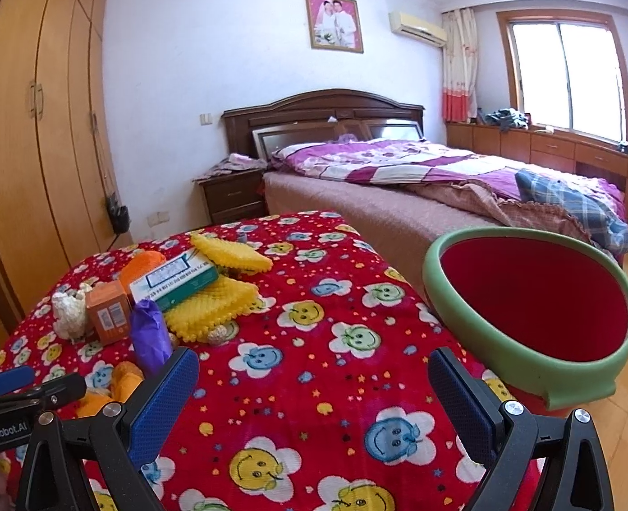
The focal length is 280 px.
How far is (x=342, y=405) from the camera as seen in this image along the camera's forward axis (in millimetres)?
144

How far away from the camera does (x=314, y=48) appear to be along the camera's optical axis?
1971mm

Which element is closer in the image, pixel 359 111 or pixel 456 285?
pixel 456 285

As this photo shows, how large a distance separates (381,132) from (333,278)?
8.457 ft

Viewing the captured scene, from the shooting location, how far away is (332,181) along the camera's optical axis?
1384 millimetres

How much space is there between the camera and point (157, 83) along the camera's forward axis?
5.063 ft

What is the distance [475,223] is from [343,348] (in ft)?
2.131

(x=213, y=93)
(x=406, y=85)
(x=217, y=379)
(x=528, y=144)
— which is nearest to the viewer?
(x=217, y=379)

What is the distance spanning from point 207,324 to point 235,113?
2.103 m

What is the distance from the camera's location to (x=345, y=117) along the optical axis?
2.297 m

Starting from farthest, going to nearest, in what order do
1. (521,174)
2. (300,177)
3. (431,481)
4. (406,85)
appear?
(406,85) → (300,177) → (521,174) → (431,481)

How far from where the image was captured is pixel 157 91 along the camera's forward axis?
1.567 metres

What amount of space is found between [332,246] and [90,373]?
0.309 metres

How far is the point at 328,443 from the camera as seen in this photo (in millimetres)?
122

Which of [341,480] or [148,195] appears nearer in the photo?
[341,480]

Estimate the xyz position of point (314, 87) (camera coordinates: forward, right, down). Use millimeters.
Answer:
(2113, -3, -1465)

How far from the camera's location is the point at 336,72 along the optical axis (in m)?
2.152

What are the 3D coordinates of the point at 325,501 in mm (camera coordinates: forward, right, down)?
(92, 5, 114)

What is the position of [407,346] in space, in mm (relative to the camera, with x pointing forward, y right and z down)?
(180, 65, 63)

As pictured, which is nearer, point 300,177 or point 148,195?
point 300,177

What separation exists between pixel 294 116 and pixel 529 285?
7.237 ft

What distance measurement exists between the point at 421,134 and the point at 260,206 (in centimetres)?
198.5

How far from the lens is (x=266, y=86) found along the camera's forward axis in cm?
194.4
